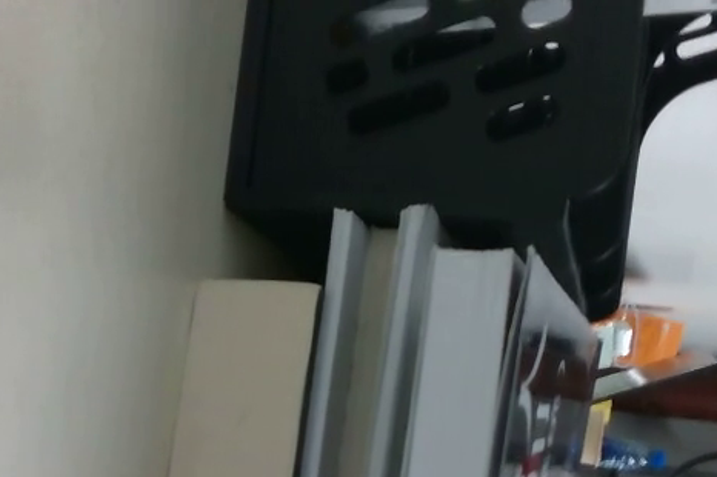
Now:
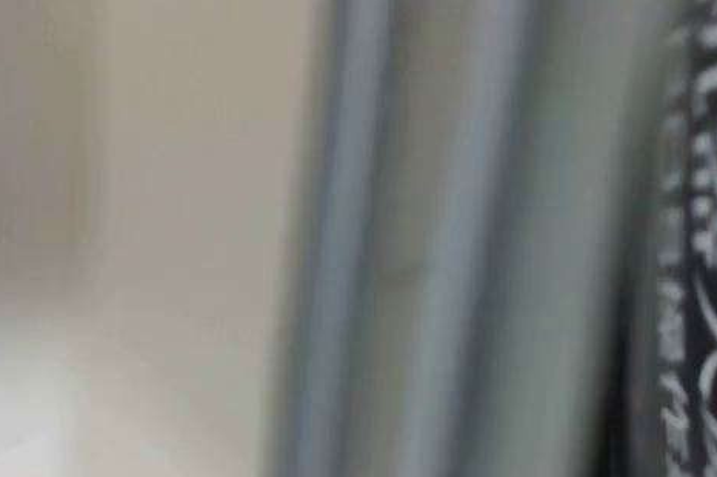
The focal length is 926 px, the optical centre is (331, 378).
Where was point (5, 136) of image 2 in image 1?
[129, 459]
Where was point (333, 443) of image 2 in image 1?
out of view
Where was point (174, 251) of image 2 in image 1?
out of view
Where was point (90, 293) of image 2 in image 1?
out of view
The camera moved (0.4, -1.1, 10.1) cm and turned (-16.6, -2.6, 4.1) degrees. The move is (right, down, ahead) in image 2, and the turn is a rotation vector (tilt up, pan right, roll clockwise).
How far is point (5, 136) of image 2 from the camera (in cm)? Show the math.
In image 1: (129, 459)
Lens distortion: small
Corrected for the turn = (129, 459) rotated by (16.6, 2.6, -4.1) degrees = (167, 202)
Shift in x = 167 - 5 = 162 px
Pixels from centre = 167 - 331 = -164 px
Depth = (focal length * move right - pixels from centre * move ahead) / shift = (926 * 0.4 - (-164) * 10.1) / 162 = (370.4 - (-1656.4)) / 162 = 2026.8 / 162 = 12.5 cm
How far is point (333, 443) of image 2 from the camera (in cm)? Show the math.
In image 1: out of view, so can't triangulate
Estimated depth ≈ 13.2 cm
